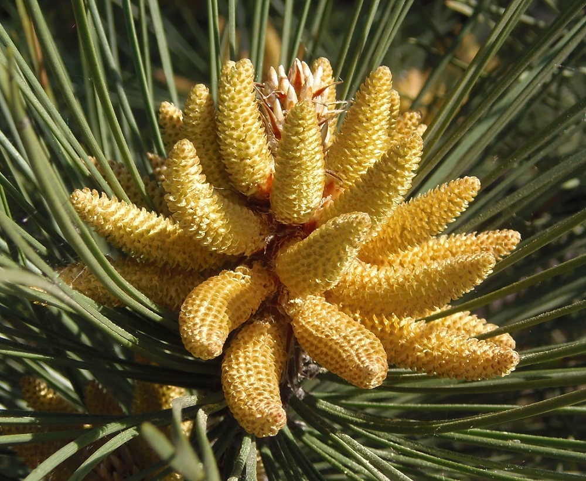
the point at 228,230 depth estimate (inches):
5.9
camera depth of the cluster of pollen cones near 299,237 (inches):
6.3
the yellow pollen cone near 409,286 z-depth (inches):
5.8
